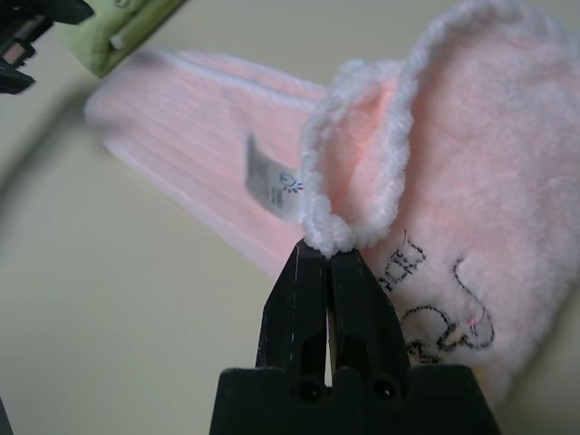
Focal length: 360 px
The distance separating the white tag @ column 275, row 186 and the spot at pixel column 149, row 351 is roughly 0.121 meters.
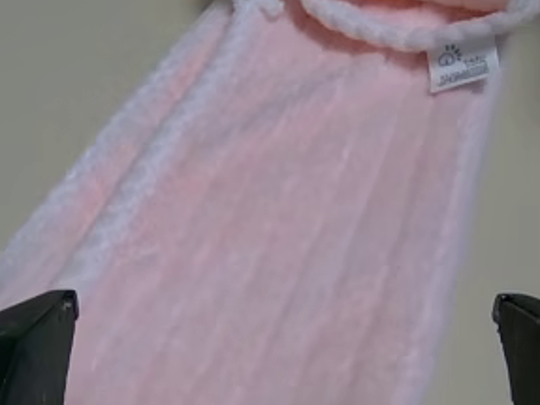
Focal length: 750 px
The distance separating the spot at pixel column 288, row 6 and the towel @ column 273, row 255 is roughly 0.132 meters.
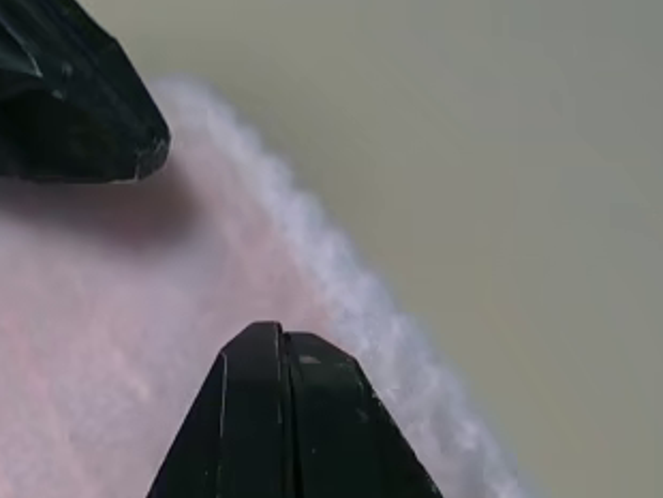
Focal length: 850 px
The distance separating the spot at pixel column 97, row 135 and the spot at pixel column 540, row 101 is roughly 0.187 meters.
